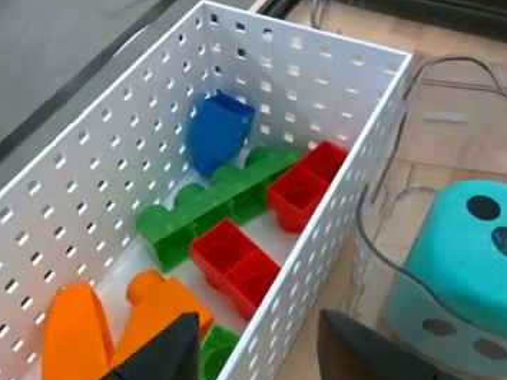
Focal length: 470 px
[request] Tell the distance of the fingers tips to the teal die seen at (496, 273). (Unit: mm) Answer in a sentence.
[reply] The teal die seen at (496, 273) is 167 mm away.
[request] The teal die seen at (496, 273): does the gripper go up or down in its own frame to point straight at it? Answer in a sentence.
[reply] To aim directly at the teal die seen at (496, 273), the end effector must shift, in its own frame, down.
